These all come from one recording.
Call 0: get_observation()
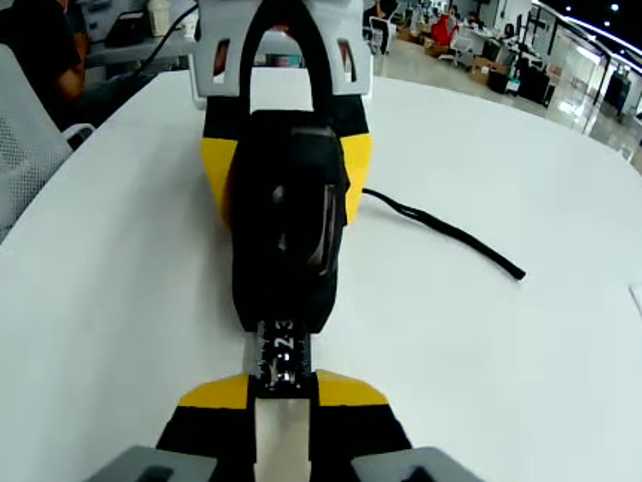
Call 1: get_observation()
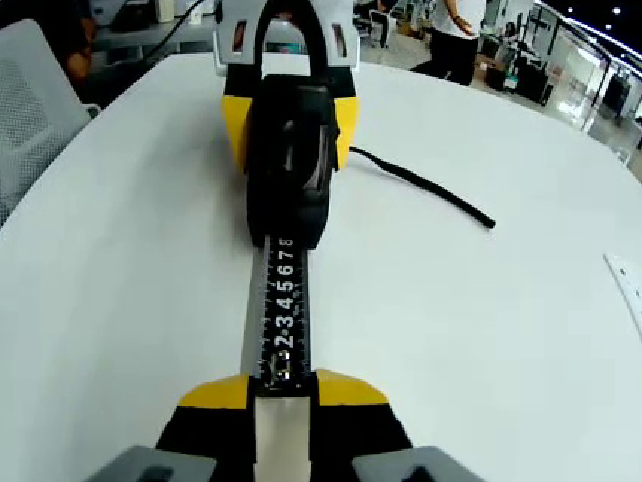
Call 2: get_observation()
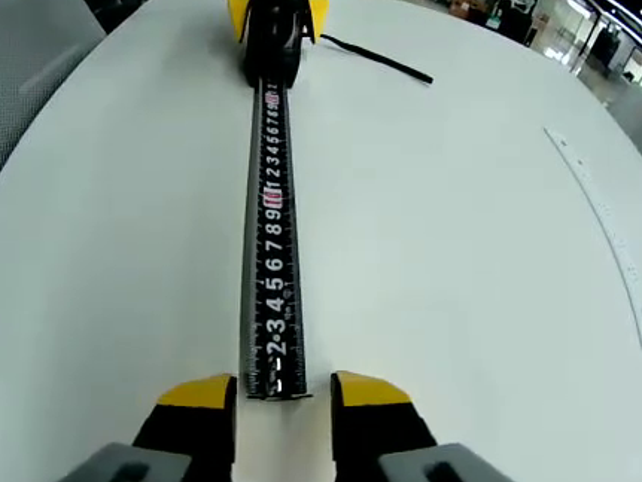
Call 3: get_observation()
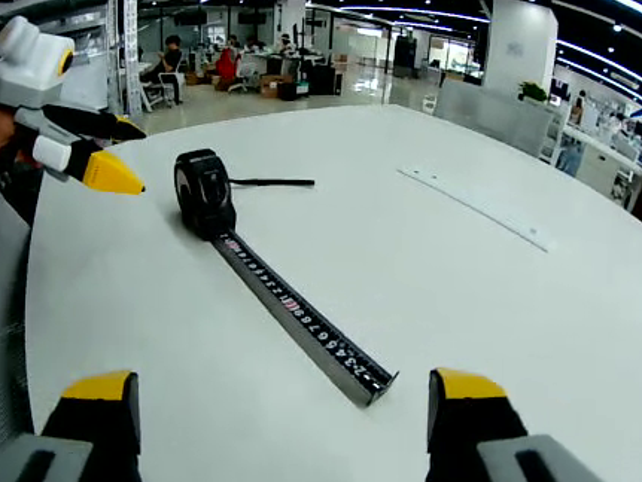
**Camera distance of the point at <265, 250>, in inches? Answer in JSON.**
{"value_in": 12.7}

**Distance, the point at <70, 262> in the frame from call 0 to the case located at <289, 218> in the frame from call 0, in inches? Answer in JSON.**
{"value_in": 6.2}

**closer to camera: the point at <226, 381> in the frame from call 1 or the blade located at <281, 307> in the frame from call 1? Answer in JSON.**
{"value": "point at <226, 381> in the frame from call 1"}

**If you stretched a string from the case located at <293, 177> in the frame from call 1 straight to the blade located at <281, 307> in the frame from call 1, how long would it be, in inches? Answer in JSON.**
{"value_in": 2.5}

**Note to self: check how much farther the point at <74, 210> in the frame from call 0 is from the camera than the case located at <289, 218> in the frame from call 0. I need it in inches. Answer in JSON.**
{"value_in": 2.9}

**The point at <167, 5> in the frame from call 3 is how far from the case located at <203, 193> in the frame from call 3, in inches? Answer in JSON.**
{"value_in": 250.3}

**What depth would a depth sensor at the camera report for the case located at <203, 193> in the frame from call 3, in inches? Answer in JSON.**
{"value_in": 11.9}

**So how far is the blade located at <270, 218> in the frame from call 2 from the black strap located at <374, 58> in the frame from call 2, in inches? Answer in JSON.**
{"value_in": 10.0}

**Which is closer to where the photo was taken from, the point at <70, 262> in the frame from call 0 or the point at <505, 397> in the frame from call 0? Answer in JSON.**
{"value": "point at <505, 397> in the frame from call 0"}

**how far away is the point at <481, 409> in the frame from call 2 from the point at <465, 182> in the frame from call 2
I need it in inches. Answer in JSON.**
{"value_in": 6.4}

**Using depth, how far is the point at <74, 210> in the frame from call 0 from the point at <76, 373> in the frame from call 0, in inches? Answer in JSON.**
{"value_in": 5.4}

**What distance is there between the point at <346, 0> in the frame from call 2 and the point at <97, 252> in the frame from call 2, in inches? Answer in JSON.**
{"value_in": 22.2}

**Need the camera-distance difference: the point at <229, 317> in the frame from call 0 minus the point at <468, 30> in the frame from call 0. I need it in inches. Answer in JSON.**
{"value_in": -139.2}

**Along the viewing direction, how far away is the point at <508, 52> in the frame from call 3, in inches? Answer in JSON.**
{"value_in": 149.7}

